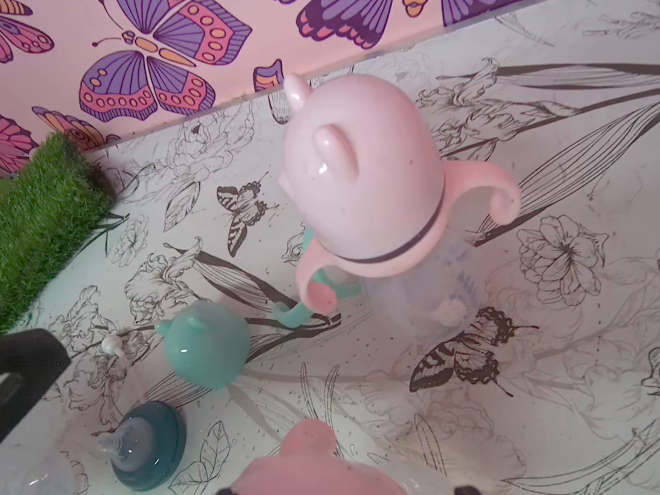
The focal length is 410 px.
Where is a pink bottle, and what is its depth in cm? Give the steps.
Position in the image: (372, 185)
Endpoints: (328, 82), (419, 262)
Size in the image = √((419 - 328)² + (262 - 82)²) = 202 px
Physical size ≈ 8.1 cm
Distance from the camera = focal length · physical size / size in the image = 410 · 8.1 / 202 = 16.4 cm
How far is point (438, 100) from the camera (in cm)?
37.8
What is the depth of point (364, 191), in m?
0.152
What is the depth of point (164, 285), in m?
0.437
